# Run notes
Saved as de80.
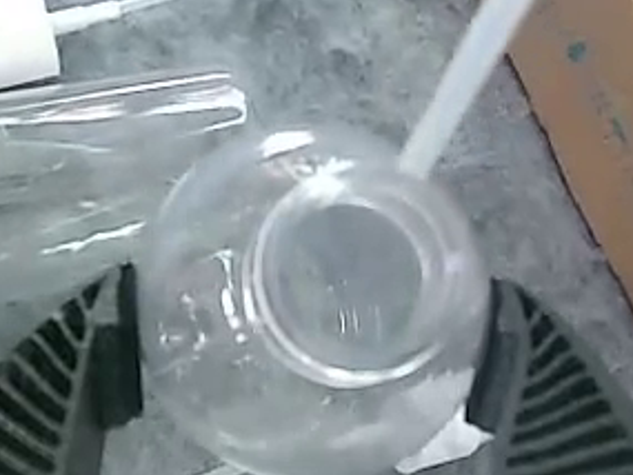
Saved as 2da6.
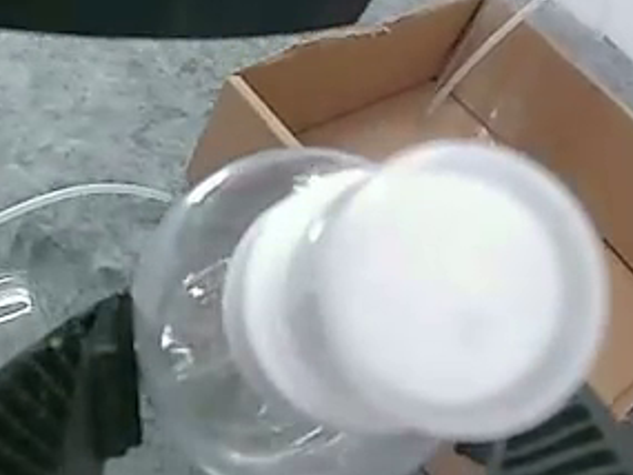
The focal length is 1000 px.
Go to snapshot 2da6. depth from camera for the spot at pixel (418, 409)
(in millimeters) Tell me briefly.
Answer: The depth is 69 millimetres.
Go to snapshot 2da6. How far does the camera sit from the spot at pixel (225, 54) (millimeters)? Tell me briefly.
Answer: The camera is 404 millimetres from the spot at pixel (225, 54).
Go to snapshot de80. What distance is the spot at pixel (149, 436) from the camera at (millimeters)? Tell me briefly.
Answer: The depth is 225 millimetres.
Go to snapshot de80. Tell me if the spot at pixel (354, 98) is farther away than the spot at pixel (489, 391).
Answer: yes
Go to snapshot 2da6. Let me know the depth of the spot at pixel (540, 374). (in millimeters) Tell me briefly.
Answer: It's roughly 69 millimetres from the lens.
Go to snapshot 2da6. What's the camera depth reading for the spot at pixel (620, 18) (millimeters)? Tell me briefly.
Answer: 570 millimetres, roughly.
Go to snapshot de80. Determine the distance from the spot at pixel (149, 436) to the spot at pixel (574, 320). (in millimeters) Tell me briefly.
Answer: Approximately 114 millimetres.
